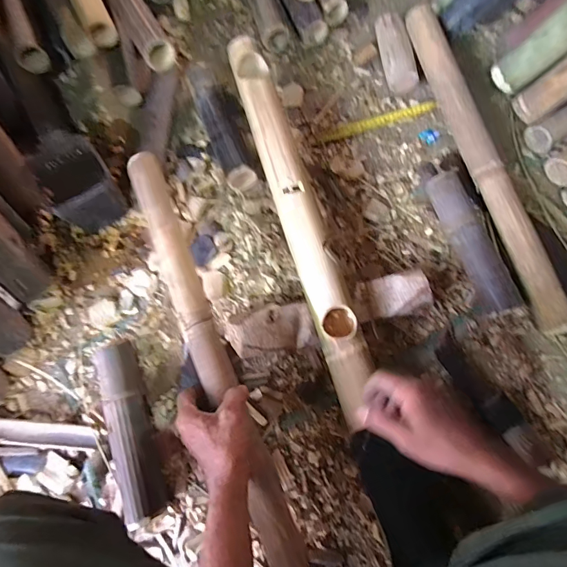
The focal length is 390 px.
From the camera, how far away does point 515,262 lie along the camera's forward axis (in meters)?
0.658

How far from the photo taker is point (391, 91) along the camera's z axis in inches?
30.90

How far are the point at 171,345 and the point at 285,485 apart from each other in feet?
0.937

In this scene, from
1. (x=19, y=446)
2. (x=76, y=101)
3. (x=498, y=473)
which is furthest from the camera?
(x=76, y=101)

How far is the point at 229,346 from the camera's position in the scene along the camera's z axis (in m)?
0.634

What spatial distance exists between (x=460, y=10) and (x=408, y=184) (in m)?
0.350

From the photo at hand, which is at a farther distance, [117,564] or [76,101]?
[76,101]

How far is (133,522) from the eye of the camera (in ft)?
1.745

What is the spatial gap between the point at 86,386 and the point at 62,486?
0.148 metres

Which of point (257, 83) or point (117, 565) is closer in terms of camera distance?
point (117, 565)

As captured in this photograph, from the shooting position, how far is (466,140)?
705 mm

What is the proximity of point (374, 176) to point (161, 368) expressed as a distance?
0.519m

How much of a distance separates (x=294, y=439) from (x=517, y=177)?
631mm

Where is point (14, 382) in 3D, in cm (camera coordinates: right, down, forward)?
(-43.8, 16.1, 63.5)

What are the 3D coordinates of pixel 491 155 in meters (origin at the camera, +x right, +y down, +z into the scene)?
(0.362, -0.222, 0.677)

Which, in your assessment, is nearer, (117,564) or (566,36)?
(117,564)

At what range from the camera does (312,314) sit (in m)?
0.590

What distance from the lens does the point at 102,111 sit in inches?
30.96

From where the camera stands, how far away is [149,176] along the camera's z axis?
1.760 ft

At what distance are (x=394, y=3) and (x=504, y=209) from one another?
53.1 cm

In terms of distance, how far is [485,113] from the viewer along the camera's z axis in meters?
0.796

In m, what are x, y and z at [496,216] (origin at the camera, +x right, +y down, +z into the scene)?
(0.367, -0.116, 0.673)

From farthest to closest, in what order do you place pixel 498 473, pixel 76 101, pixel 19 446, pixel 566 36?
1. pixel 76 101
2. pixel 566 36
3. pixel 19 446
4. pixel 498 473
